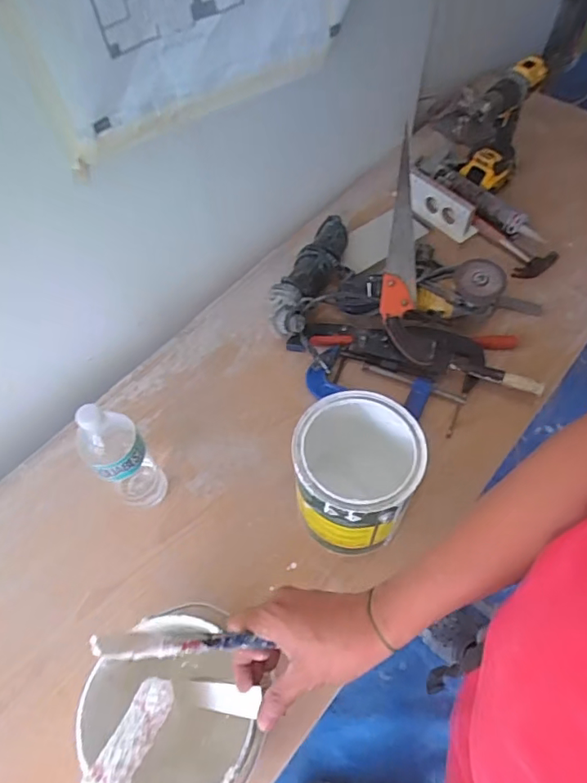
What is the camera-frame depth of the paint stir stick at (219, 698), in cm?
53.8
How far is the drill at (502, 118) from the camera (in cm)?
108.1
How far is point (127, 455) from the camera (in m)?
0.702
